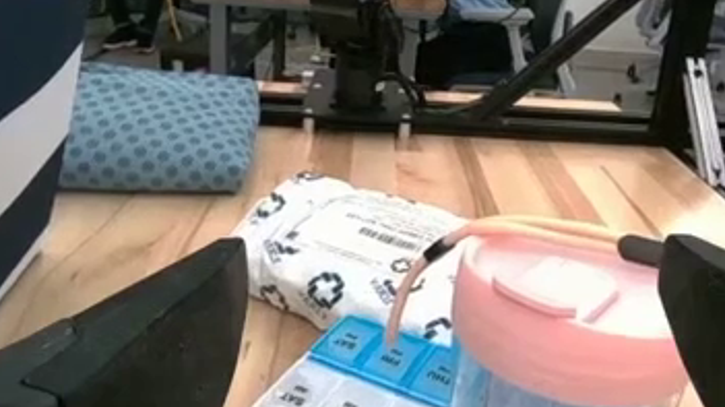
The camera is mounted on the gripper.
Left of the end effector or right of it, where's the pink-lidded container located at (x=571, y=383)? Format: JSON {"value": "right"}
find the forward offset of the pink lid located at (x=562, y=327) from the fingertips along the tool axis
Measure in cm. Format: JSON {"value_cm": 7.9}
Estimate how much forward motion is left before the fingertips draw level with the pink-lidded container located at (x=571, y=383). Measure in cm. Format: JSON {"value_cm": 7.3}
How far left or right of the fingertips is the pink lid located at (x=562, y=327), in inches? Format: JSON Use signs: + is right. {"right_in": 1.6}
